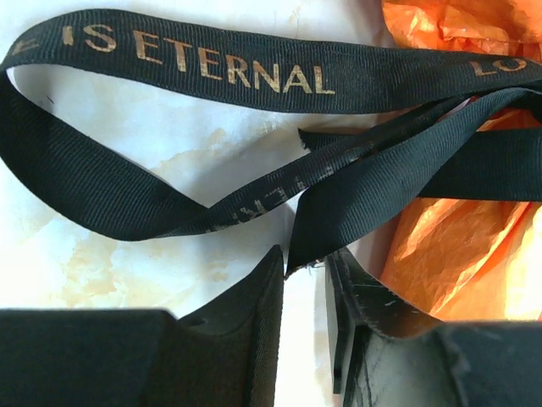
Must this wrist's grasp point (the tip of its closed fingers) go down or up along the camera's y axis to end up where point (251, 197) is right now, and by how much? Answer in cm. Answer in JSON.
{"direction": "up", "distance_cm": 2.1}

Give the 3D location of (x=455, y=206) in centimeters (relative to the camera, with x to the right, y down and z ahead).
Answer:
(7.1, 0.1, 13.5)

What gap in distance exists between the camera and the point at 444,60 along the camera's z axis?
0.116 metres

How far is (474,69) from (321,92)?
50 millimetres

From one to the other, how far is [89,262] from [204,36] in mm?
81

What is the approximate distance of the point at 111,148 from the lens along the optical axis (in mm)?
121

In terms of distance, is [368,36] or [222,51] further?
[368,36]

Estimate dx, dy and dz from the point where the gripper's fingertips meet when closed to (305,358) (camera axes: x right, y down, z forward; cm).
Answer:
(0.1, 5.4, 2.4)

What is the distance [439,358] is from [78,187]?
107 mm

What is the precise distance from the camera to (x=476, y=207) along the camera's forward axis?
13.1 centimetres

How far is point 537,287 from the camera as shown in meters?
0.120

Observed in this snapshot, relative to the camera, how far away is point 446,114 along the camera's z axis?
0.114m

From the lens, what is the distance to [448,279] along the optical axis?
131 mm

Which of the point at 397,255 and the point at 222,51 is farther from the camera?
the point at 397,255

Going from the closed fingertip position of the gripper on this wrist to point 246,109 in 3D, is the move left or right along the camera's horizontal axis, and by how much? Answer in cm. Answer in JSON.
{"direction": "left", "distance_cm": 2.4}

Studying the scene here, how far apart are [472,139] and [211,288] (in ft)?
0.363

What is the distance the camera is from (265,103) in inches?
4.47

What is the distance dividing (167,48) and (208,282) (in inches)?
3.34

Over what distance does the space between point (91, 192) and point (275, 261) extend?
61mm

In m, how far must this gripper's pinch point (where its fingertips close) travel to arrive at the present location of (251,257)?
0.023

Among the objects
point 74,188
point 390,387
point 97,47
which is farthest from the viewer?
point 74,188

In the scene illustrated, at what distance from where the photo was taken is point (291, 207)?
150mm

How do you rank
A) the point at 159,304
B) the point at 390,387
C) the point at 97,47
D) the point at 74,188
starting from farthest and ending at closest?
the point at 159,304 > the point at 74,188 > the point at 97,47 > the point at 390,387

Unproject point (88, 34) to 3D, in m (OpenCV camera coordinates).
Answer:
(-0.044, -0.041, 0.092)

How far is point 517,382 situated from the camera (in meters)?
0.028

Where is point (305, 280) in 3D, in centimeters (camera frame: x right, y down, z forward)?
(1.5, 3.4, 16.1)
